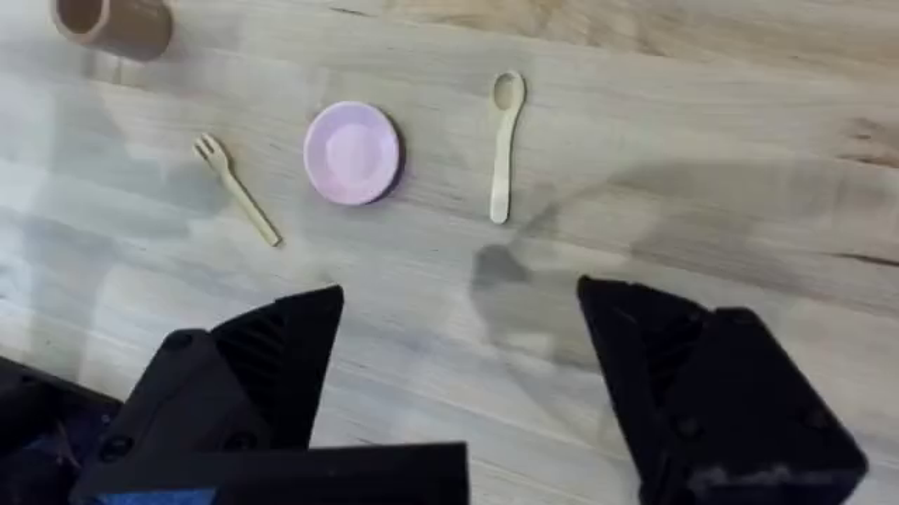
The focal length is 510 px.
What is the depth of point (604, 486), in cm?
37.9
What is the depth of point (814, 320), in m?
0.335
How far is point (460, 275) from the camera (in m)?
0.393
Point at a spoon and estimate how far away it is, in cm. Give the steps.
Pixel: (510, 90)
Edges: (491, 218), (512, 71)
Span in the image = sqrt((512 - 491)**2 + (218 - 71)**2) = 148 px
Physical span ~ 10.7 cm
Depth = focal length * physical span / span in the image = 510 * 10.7 / 148 = 36.9 cm
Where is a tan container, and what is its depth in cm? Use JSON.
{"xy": [122, 27], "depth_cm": 39.9}
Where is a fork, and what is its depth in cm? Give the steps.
Pixel: (211, 152)
Edges: (199, 136), (281, 240)
Span in the image = sqrt((281 - 199)**2 + (240 - 136)**2) = 132 px
Physical span ~ 11.6 cm
Depth = focal length * physical span / span in the image = 510 * 11.6 / 132 = 44.8 cm
